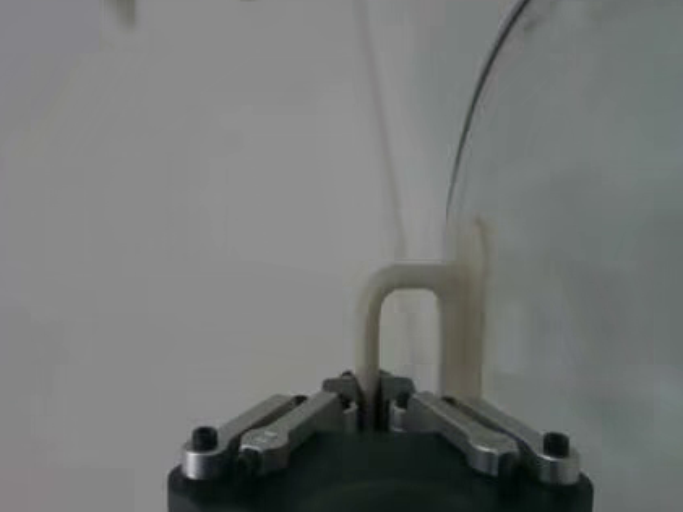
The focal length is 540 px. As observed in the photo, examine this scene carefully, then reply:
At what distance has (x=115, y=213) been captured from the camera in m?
0.54

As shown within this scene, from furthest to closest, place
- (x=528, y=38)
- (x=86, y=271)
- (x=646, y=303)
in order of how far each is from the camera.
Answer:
(x=86, y=271) → (x=528, y=38) → (x=646, y=303)

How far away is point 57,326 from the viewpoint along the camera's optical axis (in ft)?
1.77

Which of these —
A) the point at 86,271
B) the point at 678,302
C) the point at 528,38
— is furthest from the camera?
the point at 86,271

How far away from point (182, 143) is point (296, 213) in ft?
0.44

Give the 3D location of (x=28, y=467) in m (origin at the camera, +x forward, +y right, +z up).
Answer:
(0.544, -0.321, -0.217)

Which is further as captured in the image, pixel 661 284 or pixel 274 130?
pixel 274 130

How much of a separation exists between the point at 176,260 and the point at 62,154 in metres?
0.15

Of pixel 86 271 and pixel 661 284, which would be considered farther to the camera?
pixel 86 271

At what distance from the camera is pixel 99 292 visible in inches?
21.30

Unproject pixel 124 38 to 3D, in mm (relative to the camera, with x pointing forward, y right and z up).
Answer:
(535, -218, 219)

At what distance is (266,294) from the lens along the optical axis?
0.55 m

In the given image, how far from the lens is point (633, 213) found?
23.8cm

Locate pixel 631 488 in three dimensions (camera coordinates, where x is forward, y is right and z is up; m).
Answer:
(0.274, 0.150, -0.120)

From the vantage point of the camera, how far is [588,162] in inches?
10.39

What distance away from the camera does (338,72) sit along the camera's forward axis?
1.805 ft

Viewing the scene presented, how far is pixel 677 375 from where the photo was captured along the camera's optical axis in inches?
8.98

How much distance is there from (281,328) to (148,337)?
0.14m

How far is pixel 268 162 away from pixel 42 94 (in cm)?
23.3

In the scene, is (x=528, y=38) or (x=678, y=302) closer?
(x=678, y=302)

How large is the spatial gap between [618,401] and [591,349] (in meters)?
0.03

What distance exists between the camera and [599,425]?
0.29m
